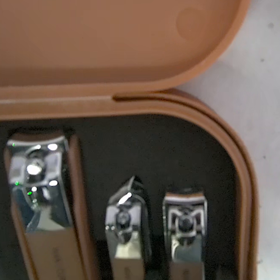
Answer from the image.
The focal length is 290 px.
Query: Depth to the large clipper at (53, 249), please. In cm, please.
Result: 9 cm.
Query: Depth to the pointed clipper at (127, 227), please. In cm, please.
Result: 9 cm.
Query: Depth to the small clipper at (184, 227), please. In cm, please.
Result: 9 cm.
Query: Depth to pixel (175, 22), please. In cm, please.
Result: 7 cm.
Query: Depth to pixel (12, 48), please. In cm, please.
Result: 8 cm.
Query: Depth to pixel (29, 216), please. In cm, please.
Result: 8 cm.
